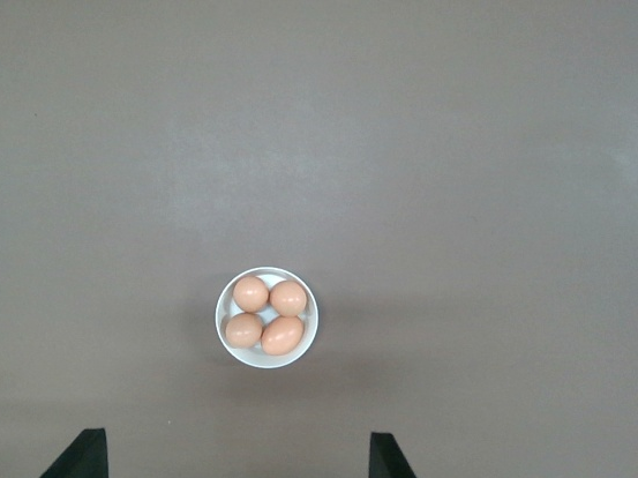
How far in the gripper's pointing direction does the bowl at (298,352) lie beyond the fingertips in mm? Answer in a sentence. The approach depth from the fingertips to the bowl at (298,352) is about 356 millimetres.
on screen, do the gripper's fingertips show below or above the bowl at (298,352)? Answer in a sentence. The gripper's fingertips appear below the bowl at (298,352) in the 2D image.
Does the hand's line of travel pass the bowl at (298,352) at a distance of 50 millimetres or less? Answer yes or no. no
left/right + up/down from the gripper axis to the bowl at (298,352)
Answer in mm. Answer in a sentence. The alignment correction needed for the bowl at (298,352) in the gripper frame is 45 millimetres right and 69 millimetres down.
